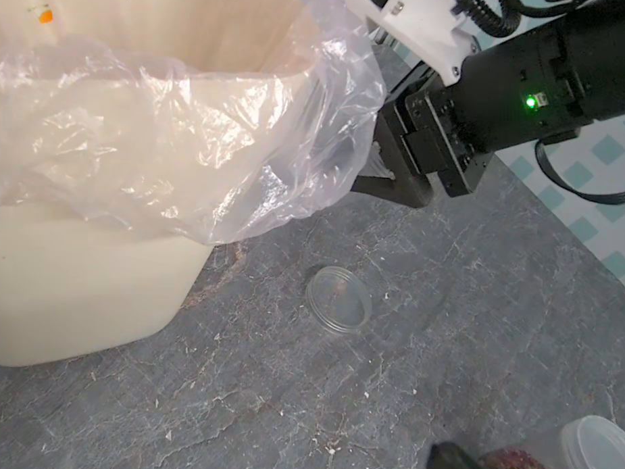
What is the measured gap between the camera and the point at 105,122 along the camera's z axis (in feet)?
0.44

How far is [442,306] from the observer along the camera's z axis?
0.55 m

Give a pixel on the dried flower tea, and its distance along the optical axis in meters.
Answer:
[519, 467], 0.393 meters

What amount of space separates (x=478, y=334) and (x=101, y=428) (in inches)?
15.80

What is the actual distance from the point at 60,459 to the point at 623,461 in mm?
379

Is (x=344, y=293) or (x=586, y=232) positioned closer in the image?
(x=344, y=293)

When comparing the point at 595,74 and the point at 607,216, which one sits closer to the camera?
the point at 595,74

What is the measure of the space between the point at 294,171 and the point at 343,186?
0.090ft

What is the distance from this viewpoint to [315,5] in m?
0.22

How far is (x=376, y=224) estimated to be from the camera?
0.58m

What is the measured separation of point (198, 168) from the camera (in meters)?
0.16

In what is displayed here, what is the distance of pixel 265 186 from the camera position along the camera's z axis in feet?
0.60

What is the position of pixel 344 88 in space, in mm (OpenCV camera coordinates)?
(11, -57, 194)

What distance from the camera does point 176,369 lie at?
365 mm

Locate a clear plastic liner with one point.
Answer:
(180, 155)

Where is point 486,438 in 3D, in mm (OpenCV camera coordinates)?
(150, 174, 475)

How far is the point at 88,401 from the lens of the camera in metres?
0.32

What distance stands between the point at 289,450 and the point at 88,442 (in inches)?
6.18

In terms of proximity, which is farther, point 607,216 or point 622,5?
point 607,216
